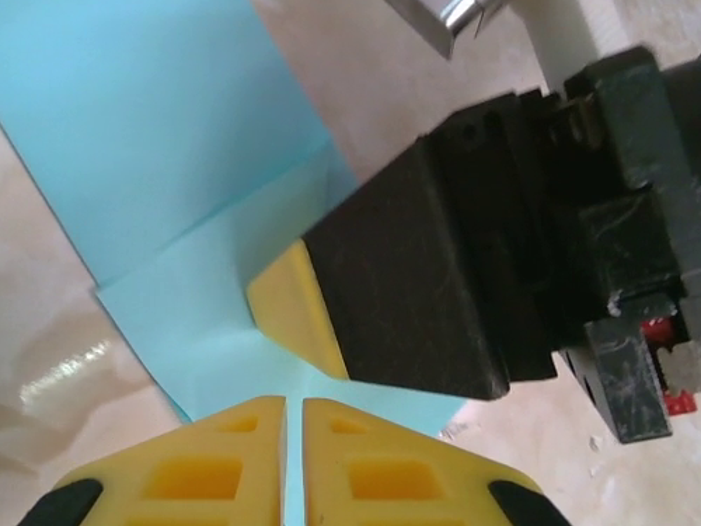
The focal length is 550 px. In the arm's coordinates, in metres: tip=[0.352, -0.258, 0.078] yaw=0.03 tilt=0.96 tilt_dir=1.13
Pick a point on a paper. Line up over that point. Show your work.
Paper: pixel (108, 35)
Spot straight below the gripper: (167, 425)
Error right in the picture ≈ -0.029 m
Error up in the picture ≈ 0.108 m
Picture right, in the arm's axes = (cos(yaw), sin(yaw)) = (cos(0.03), sin(0.03)) = (1.000, 0.030)
Picture up, in the arm's axes = (-sin(yaw), cos(yaw)) = (-0.030, 1.000)
Move = error right · picture right + error up · picture up = -0.029 · (1.000, 0.030) + 0.108 · (-0.030, 1.000) = (-0.032, 0.107) m
Target = tip + move = (0.352, -0.258) + (-0.032, 0.107) = (0.320, -0.151) m
Distance to move = √((-0.032)² + 0.107²) = 0.112 m
Already lined up (within 0.02 m)? 0.112 ≥ 0.02, so no
